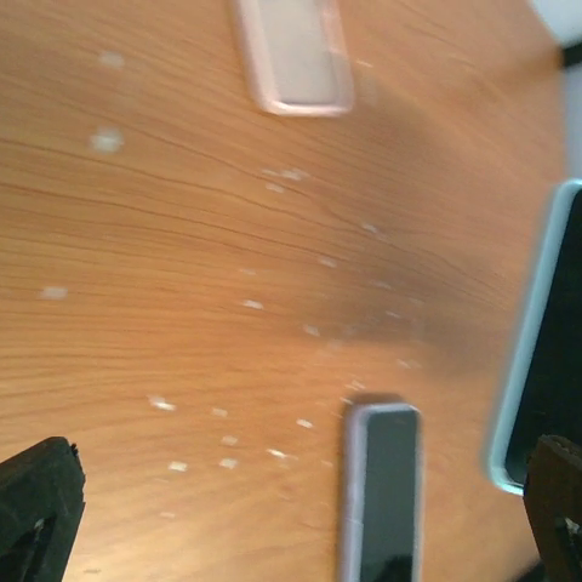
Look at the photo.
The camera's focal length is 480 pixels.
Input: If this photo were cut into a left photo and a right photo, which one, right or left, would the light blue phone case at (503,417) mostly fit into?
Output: right
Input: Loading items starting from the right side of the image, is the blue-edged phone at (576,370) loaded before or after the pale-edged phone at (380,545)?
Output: before
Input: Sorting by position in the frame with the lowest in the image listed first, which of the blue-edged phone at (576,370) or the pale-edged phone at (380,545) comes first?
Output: the pale-edged phone
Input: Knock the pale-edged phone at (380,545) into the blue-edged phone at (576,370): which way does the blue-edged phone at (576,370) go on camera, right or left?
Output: right
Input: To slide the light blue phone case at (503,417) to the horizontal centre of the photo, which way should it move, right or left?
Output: left
